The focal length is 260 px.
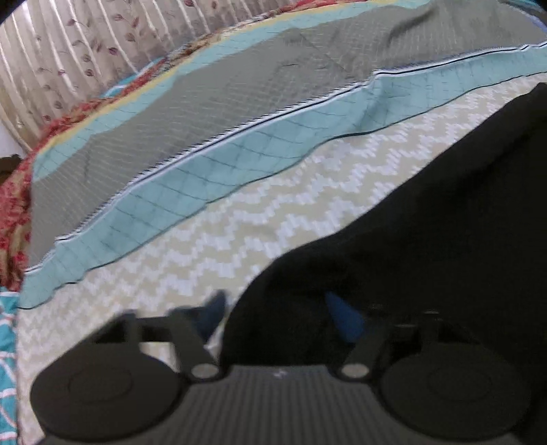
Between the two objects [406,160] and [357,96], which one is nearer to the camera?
[406,160]

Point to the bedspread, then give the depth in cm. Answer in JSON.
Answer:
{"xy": [219, 236], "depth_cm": 21.3}

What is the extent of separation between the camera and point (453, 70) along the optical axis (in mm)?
243

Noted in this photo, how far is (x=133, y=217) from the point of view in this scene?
281 millimetres

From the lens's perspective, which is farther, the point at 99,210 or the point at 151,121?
the point at 151,121

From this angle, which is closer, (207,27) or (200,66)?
(200,66)

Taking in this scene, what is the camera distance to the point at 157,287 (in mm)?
205

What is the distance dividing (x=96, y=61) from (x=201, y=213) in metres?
1.009

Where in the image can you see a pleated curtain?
(68,58)

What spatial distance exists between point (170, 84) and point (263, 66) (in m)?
0.199

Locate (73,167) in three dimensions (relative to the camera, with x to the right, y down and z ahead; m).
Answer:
(-0.421, -0.135, 0.380)

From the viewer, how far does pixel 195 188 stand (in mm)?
273

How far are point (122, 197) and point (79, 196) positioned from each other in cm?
14.6

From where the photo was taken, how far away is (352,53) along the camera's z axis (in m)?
0.295

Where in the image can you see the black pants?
(427, 233)

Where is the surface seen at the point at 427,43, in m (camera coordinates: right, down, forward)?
(0.235, -0.303, 0.268)

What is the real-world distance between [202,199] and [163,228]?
0.184 ft

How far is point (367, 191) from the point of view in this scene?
18.8 centimetres

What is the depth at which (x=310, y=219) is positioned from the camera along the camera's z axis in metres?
0.188

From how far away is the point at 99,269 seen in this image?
0.269 meters
